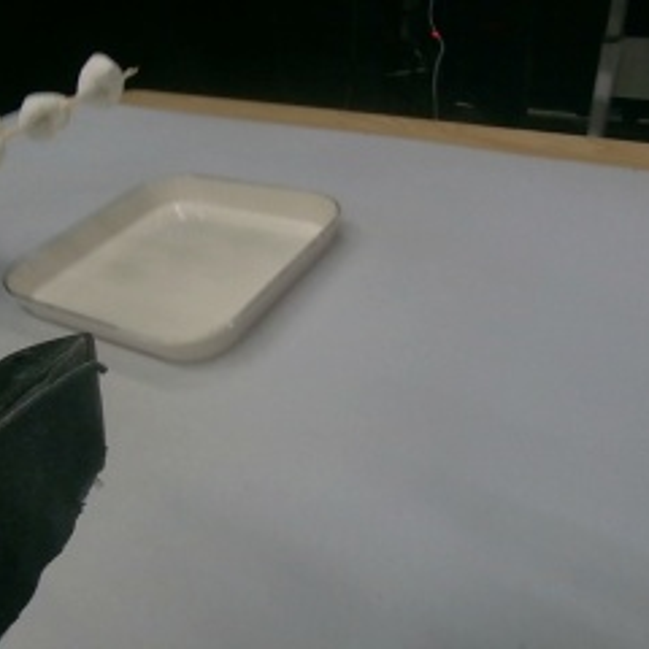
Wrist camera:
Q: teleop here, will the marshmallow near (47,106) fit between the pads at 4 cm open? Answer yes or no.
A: yes
